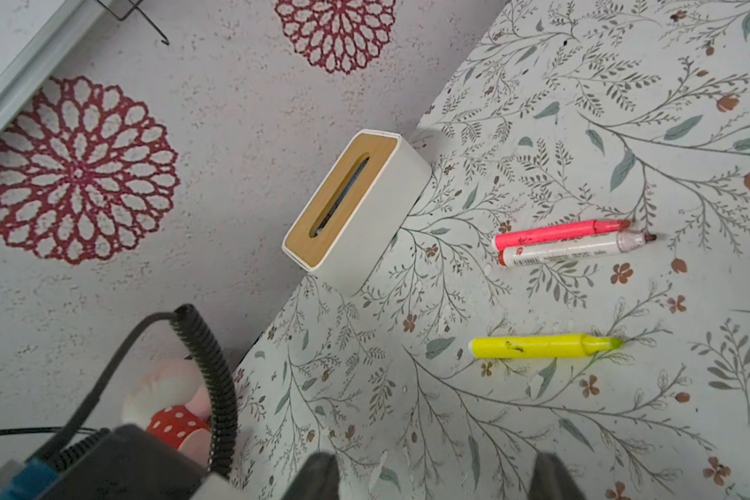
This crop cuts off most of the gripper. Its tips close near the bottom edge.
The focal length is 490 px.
By how much, and which way, is the yellow pen seen at [544, 346] off to the side of the gripper? (Unit: millimeters) Say it as you would aloud. -> right: eighty-two millimetres
how far is the white pen seen at [571, 251] in front of gripper along the direction its pointing
(Unit: millimeters) Say it as you would aloud. -> two hundred fifty-eight millimetres
How far left/right must the TCP travel to sit in line with the white pen seen at [571, 251]? (Unit: millimeters) Say it as you would aloud. -> right: one hundred ten millimetres
